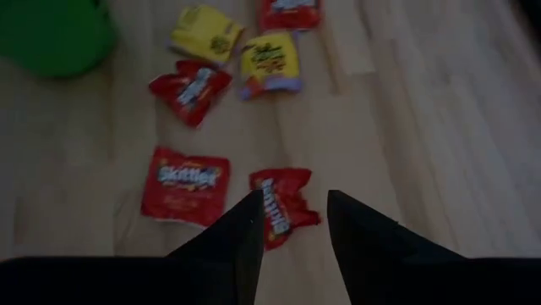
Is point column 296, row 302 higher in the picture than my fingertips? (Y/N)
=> N
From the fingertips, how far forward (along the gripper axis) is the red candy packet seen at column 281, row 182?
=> approximately 5.9in
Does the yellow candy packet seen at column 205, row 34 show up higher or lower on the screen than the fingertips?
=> higher
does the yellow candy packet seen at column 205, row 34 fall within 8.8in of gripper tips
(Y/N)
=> N
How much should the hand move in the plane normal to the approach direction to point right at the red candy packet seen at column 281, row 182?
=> 0.1in left / 2.6in down
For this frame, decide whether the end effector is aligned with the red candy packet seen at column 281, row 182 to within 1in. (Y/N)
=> N
